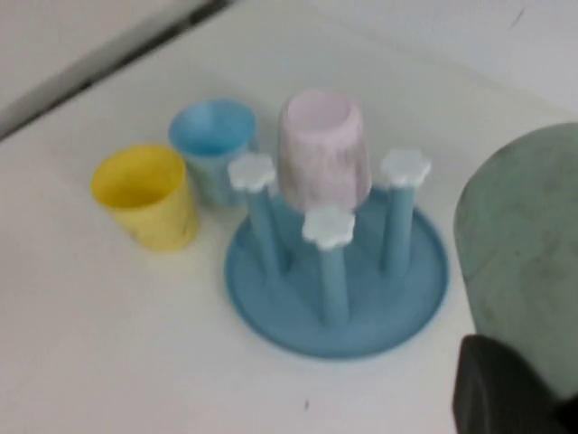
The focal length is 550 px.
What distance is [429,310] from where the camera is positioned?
43.6 cm

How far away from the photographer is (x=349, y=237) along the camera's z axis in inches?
12.82

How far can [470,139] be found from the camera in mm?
553

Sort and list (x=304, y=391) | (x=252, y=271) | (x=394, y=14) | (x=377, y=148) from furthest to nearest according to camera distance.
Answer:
(x=394, y=14) → (x=377, y=148) → (x=252, y=271) → (x=304, y=391)

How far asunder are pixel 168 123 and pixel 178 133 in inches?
5.05

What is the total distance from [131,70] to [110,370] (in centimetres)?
38.6

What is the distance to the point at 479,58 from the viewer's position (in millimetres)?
594

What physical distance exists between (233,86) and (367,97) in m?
0.155

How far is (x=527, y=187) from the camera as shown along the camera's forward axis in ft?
0.362

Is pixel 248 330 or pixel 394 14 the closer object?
pixel 248 330

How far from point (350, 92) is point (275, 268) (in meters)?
0.256

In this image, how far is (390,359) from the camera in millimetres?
421

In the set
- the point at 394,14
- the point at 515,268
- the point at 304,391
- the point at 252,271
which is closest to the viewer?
the point at 515,268

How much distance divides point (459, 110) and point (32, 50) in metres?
0.546

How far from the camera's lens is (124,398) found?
0.423m

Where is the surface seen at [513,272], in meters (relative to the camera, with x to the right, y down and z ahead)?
(0.043, 0.008, 0.105)

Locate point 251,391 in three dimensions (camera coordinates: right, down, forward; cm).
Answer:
(-2.7, 12.3, 41.6)

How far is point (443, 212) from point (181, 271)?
24.3 centimetres

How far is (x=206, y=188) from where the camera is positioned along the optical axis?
0.497 m

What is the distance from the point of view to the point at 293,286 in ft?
1.518

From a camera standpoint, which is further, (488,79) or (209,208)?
(488,79)

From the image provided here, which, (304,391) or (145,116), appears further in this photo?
(145,116)

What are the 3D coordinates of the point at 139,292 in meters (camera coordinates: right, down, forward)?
(-0.128, 0.055, 0.476)
